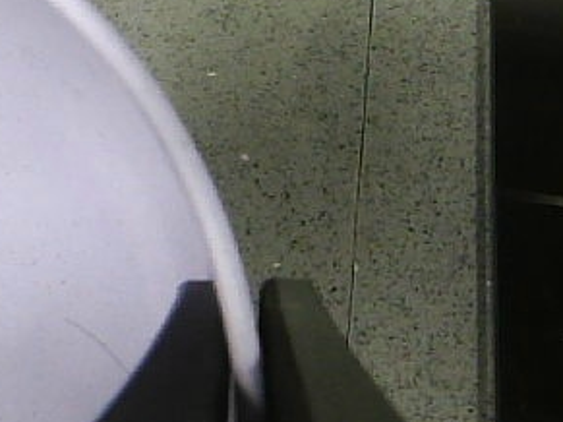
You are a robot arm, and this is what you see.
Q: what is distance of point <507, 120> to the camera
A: 45.3 centimeters
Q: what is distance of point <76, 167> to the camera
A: 14.0 centimeters
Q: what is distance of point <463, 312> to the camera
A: 40.9 centimeters
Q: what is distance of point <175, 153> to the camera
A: 11.7 centimeters
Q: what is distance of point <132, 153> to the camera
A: 13.4 centimeters
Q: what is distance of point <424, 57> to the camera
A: 46.9 centimeters
